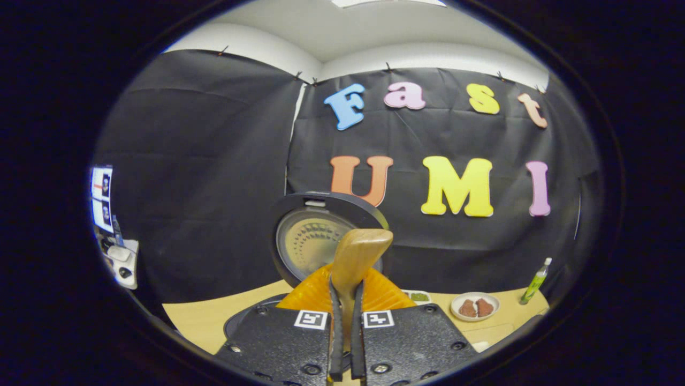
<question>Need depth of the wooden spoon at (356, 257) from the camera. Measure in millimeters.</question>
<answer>Approximately 97 mm.</answer>
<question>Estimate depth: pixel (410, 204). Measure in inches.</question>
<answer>Approximately 28.7 in.</answer>
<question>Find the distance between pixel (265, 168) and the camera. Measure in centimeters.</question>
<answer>Approximately 88.6 cm.</answer>
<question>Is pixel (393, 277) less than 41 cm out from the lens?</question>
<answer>No.</answer>
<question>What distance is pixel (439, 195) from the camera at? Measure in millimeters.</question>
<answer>Approximately 695 mm.</answer>
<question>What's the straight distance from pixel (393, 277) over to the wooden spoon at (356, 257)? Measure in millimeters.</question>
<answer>Approximately 743 mm.</answer>
